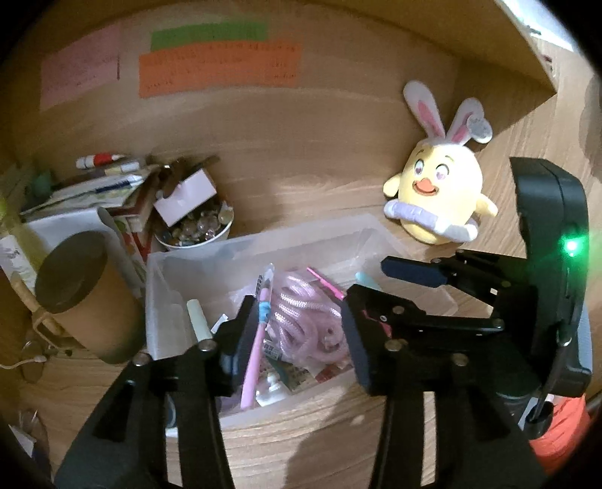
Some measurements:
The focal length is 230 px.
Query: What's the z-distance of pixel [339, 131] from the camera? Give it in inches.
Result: 12.7
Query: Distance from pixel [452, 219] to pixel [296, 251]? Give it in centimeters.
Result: 23.9
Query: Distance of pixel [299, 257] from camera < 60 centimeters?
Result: Yes.
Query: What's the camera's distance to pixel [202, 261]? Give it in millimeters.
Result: 217
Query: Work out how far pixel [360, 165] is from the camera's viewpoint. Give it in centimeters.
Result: 37.6
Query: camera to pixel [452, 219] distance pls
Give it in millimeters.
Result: 293
